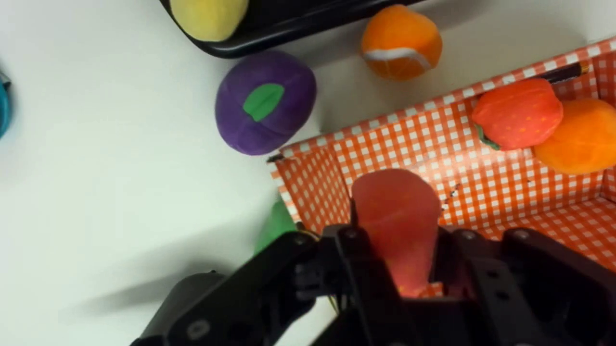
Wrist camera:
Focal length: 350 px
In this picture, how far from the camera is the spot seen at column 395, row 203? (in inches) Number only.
5.5
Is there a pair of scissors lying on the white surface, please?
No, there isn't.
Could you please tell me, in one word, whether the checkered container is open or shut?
Open.
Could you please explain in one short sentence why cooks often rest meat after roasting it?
Resting helps the meat keep more of its juices when it is sliced.
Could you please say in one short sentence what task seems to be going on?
The gripper seems to be moving a soft reddish object into or out of a checkered basket.
